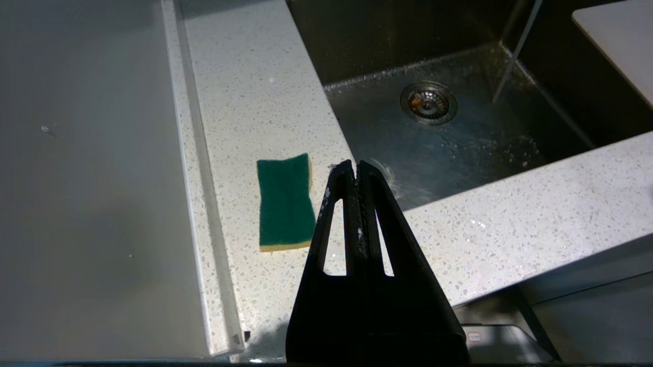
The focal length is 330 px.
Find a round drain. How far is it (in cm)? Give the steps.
Location: (429, 105)
Opposite edges: (400, 103), (456, 103)
Span in pixels = 456 - 400 = 56 px
Physical span: about 12.0 cm
Distance = focal length * physical span / span in pixels = 330 * 12.0 / 56 = 70.7 cm
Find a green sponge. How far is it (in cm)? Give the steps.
Location: (286, 228)
Opposite edges: (260, 205), (310, 200)
Span in pixels = sqrt((310 - 260)^2 + (205 - 200)^2) = 50 px
Physical span: about 5.2 cm
Distance = focal length * physical span / span in pixels = 330 * 5.2 / 50 = 34.3 cm
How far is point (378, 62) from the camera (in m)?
0.704
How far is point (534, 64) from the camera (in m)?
0.720
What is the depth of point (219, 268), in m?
0.285
